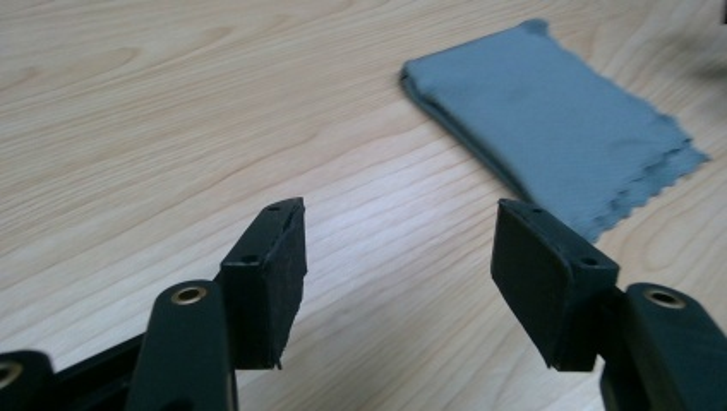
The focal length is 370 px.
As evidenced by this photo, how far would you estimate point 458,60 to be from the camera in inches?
8.54

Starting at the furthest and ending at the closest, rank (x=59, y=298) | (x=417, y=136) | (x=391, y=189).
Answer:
(x=417, y=136), (x=391, y=189), (x=59, y=298)

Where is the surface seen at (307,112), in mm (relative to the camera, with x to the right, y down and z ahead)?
(-27, -45, 179)

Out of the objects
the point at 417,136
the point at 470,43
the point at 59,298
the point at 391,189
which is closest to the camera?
the point at 59,298

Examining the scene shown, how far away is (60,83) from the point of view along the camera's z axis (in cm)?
16.7

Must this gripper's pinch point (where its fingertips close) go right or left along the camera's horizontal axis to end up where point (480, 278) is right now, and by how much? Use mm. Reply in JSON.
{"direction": "right", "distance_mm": 34}

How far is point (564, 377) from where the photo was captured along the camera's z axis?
0.12m

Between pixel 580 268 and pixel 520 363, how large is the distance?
0.07 metres

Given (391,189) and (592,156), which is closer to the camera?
(391,189)

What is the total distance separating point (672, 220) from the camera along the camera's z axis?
0.562 ft

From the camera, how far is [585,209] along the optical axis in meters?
0.16

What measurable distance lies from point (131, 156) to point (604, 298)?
165 mm

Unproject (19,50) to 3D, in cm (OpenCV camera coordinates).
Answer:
(-16.3, -7.4, 17.5)

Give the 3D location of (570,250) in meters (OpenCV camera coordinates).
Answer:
(0.040, 0.009, 0.071)

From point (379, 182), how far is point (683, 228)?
0.463 feet

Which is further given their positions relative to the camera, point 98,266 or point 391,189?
point 391,189

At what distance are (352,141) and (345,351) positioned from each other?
3.67 inches

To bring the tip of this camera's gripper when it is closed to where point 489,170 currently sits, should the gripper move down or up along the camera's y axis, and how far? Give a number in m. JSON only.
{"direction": "up", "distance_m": 0.024}

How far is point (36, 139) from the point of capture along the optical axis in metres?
0.15

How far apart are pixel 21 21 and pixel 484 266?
252mm

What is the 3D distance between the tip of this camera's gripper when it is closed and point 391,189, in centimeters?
4.7

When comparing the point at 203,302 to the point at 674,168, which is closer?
the point at 203,302

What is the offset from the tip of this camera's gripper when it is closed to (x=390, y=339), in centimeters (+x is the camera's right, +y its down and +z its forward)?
(-0.1, 3.7, 0.9)

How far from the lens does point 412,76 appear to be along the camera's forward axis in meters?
0.20

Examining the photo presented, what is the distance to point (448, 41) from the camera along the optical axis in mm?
233

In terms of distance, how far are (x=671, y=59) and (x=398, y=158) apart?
23.6 cm

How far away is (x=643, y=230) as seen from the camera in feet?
0.54
